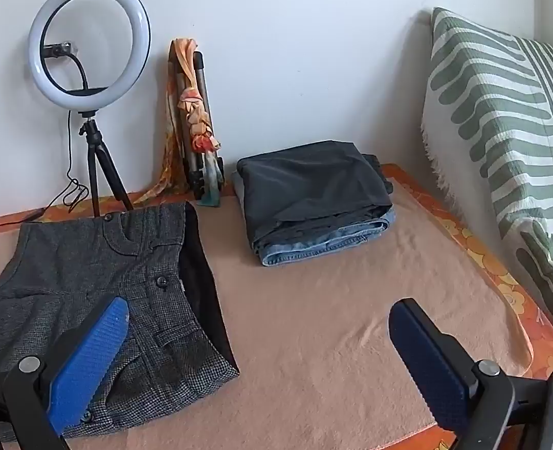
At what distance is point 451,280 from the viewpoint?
16.97 inches

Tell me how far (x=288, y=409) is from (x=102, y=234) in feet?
1.41

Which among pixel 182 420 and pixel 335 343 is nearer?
pixel 182 420

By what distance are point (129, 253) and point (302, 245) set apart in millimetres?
281

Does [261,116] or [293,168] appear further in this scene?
[261,116]

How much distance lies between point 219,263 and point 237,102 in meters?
0.34

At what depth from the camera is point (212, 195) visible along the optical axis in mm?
602

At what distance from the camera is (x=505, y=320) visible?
0.35 metres

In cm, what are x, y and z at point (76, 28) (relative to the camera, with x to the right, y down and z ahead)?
(-39.5, -39.1, 44.8)

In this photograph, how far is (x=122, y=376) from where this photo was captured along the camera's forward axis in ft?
0.96

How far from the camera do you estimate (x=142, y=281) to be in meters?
0.41

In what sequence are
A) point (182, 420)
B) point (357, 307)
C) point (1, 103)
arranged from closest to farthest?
point (182, 420) < point (357, 307) < point (1, 103)

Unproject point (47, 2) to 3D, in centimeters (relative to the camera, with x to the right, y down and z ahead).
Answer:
(-39.5, -38.7, 33.8)

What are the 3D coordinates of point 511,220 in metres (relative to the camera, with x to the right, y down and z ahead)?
(0.428, -0.002, 0.459)

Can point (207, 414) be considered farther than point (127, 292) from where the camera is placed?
No

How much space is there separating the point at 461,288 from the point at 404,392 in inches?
7.95

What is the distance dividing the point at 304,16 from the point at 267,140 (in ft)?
0.94

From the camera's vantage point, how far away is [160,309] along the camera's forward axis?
14.61 inches

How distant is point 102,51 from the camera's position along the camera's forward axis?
0.49 m

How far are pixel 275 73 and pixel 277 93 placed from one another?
44 mm

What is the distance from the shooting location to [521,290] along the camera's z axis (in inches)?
15.57

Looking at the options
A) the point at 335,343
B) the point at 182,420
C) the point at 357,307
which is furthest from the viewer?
the point at 357,307

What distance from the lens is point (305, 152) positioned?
63.1cm
